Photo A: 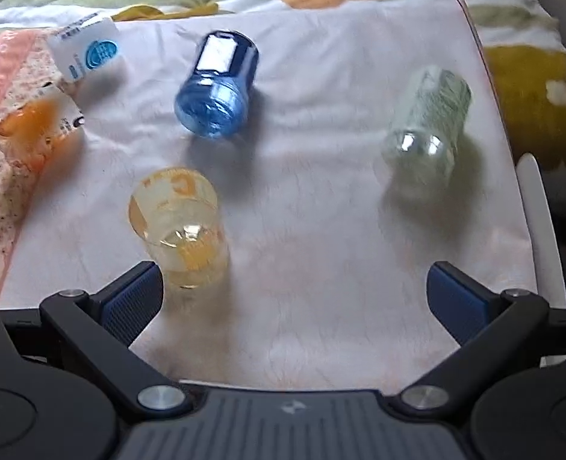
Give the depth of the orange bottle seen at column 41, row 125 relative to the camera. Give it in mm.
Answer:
about 358mm
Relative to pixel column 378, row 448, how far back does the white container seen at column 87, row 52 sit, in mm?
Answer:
about 359mm
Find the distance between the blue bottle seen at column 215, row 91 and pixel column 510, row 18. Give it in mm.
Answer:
about 615mm
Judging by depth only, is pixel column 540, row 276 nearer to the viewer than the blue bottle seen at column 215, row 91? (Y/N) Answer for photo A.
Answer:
Y
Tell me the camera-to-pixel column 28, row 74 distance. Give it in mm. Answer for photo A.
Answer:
about 458mm
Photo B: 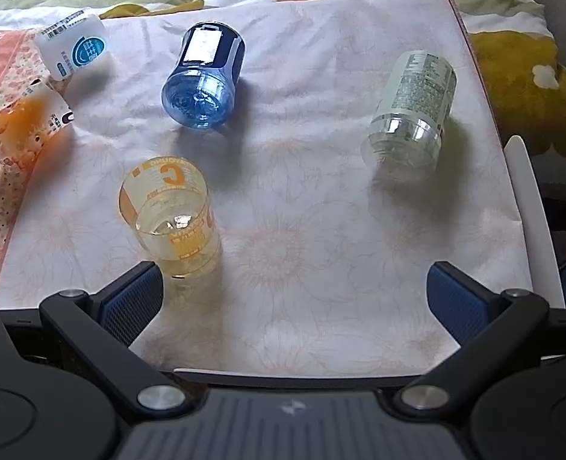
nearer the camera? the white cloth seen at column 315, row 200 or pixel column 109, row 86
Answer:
the white cloth seen at column 315, row 200
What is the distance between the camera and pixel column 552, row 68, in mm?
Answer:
about 559mm
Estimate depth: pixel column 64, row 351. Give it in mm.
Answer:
about 77mm
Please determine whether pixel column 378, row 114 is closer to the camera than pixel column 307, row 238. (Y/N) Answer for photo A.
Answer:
N
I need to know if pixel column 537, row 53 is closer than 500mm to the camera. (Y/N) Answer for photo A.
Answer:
N
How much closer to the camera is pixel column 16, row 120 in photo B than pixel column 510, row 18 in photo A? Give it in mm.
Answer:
317mm
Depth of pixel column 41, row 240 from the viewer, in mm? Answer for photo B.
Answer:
about 352mm
